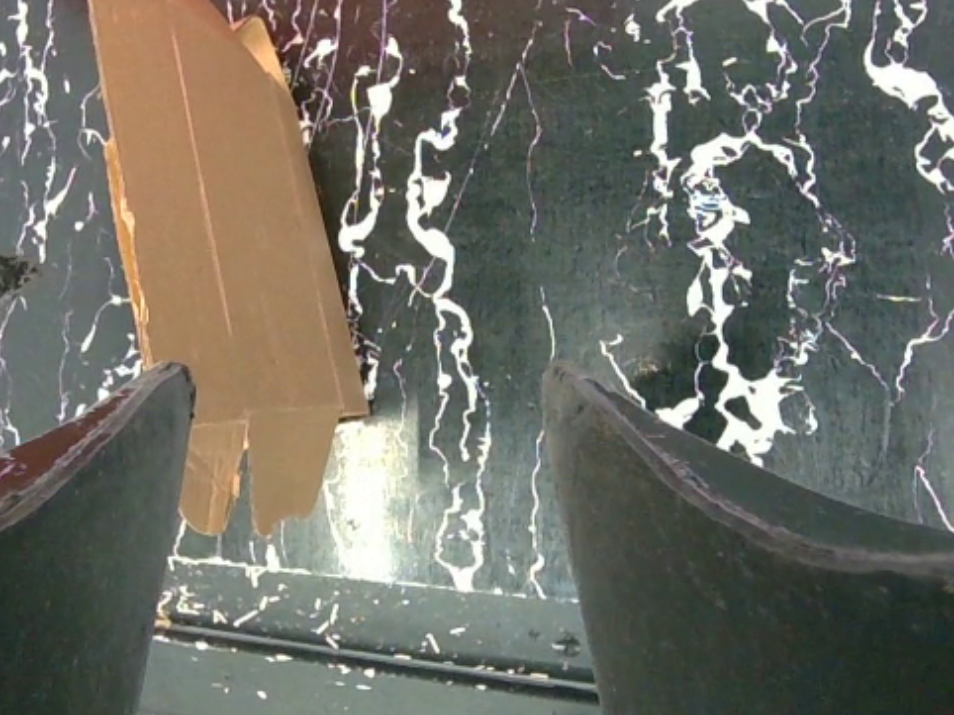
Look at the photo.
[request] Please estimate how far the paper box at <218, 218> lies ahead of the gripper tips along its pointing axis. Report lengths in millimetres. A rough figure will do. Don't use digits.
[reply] One hundred thirty millimetres.
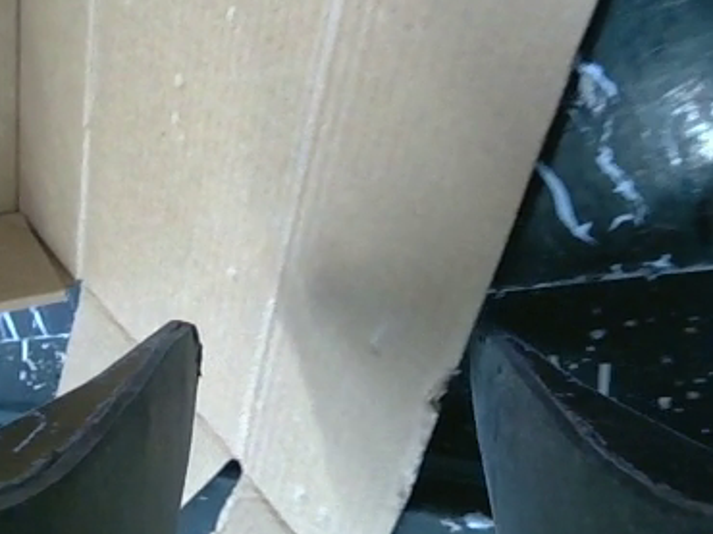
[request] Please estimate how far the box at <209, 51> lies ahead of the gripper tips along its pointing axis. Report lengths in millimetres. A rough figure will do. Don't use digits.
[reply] Sixty-five millimetres.
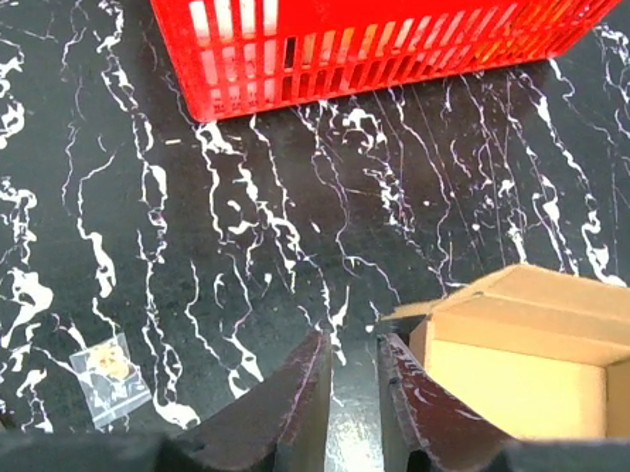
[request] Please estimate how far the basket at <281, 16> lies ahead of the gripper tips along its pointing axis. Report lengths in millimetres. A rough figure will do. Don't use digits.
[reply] Two hundred seventy-five millimetres.
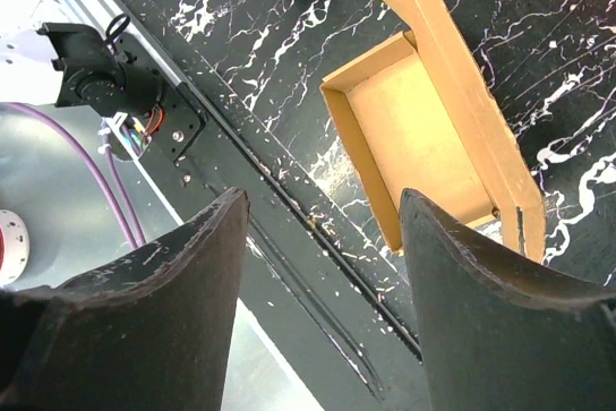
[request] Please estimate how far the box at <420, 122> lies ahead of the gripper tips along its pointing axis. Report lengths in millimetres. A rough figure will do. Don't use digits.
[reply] Two hundred eighteen millimetres.
